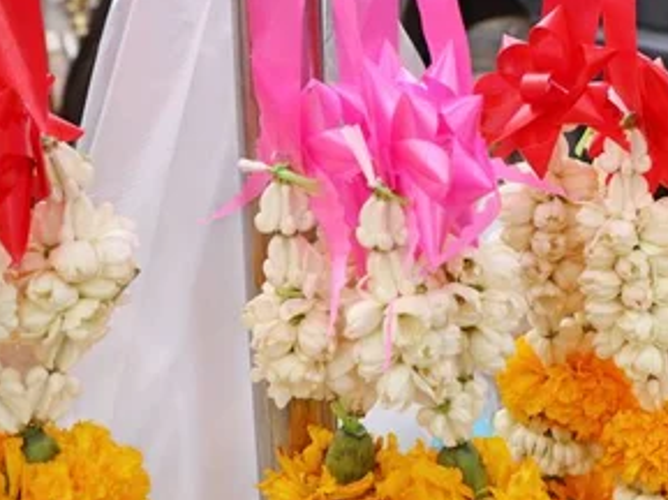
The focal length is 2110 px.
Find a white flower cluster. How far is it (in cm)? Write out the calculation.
Location: (634, 269)
Opposite edges: (632, 135), (648, 403)
Apparent span = sqrt((648 - 632)**2 + (403 - 135)**2) = 268 px
True span ~ 7.6 cm
Depth = focal length * true span / apparent span = 2110 * 7.6 / 268 = 59.8 cm
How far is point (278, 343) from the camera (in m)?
0.56
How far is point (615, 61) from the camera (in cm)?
59.9
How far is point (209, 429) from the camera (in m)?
0.68
